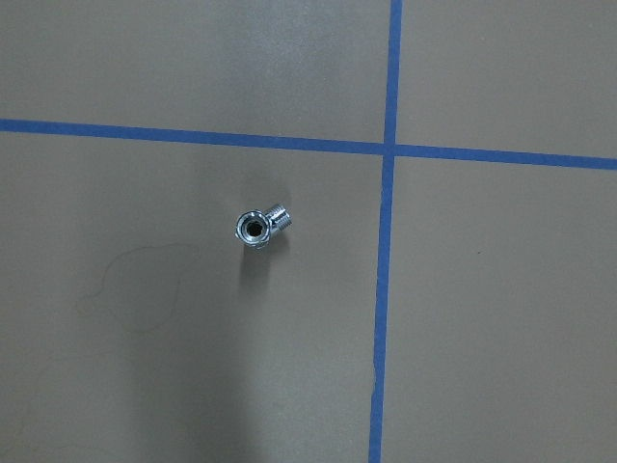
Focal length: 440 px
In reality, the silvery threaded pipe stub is 2 cm wide.
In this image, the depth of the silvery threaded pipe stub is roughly 33 cm.
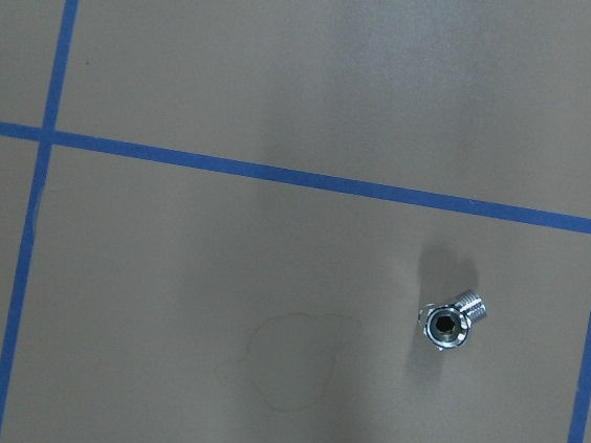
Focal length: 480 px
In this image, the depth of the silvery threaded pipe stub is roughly 29 cm.
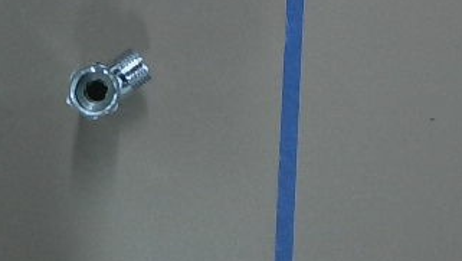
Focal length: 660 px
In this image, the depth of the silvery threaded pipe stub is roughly 32 cm.
